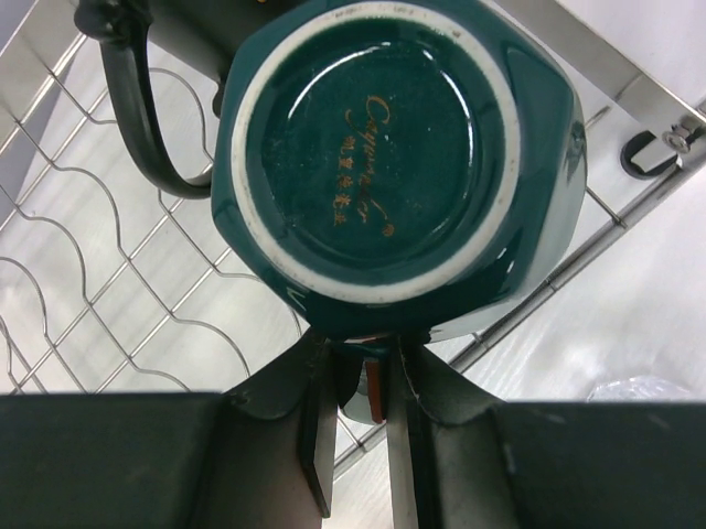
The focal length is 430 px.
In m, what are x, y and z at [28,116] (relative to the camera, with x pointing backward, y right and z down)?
(-0.264, -0.205, -0.092)

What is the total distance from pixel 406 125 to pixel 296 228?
0.033 m

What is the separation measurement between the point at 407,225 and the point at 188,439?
0.227 feet

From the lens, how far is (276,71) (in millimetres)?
92

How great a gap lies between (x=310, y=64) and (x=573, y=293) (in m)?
0.187

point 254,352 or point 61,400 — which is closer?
point 61,400

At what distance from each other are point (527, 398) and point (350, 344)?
0.526 ft

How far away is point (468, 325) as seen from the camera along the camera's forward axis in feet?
0.348

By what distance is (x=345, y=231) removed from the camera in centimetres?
9.6

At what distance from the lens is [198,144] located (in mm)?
285

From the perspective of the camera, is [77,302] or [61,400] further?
[77,302]

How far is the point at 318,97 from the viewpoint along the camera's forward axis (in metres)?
0.096

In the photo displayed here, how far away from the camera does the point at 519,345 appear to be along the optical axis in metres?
0.230

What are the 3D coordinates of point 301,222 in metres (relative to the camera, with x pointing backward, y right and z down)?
(-0.097, -0.013, -0.010)

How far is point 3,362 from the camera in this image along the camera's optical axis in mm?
324

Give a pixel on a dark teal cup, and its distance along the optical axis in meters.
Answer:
[386, 154], 0.095 meters

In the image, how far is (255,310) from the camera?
0.897 ft

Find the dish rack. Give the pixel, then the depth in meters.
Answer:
[111, 254], 0.305 meters

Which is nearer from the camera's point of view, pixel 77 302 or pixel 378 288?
pixel 378 288
